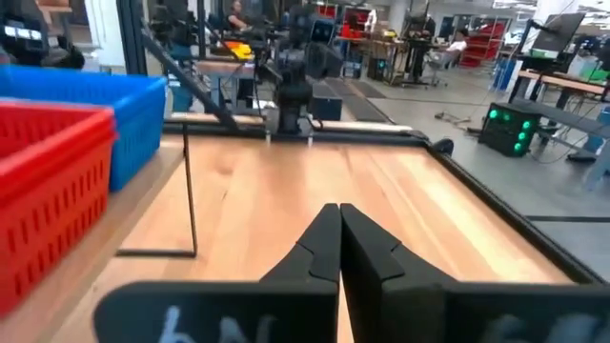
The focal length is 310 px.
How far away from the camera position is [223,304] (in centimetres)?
3.5

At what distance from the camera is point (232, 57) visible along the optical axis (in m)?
2.122

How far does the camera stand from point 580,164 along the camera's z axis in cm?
334.5

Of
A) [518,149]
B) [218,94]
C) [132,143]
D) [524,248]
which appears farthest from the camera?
[518,149]

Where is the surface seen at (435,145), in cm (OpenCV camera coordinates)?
(34.3, -6.9, 81.8)

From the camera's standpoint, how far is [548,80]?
310.9 centimetres

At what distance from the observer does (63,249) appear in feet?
0.584

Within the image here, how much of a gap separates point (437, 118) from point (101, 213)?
4696mm

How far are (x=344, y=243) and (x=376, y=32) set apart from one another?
5.685 m

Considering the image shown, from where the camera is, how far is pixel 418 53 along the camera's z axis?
536.8 centimetres

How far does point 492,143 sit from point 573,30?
1.367 m

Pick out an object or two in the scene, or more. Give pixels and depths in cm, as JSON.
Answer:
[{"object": "red basket", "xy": [48, 191], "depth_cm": 15.2}]

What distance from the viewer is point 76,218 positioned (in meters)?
0.186

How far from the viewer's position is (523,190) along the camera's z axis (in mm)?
2675

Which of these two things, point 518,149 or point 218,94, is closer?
point 218,94

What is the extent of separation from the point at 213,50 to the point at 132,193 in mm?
2216

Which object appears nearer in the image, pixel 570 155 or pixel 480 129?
pixel 570 155

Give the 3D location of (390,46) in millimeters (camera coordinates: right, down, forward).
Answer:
(1455, -2140, 5293)
